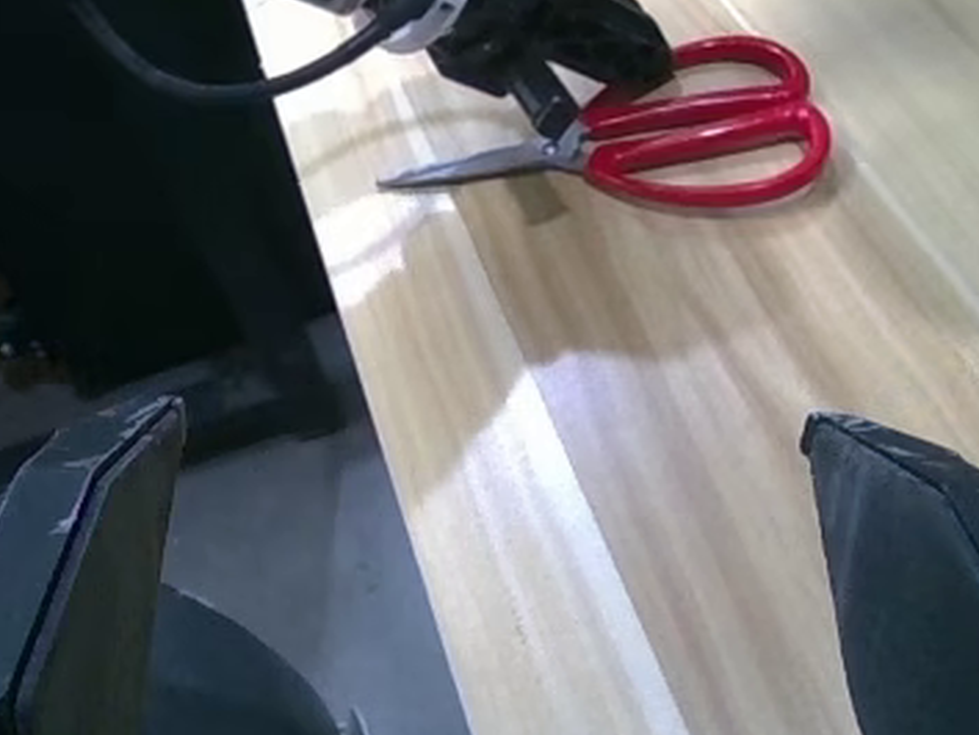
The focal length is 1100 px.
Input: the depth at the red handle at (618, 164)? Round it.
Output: Around 40 cm.
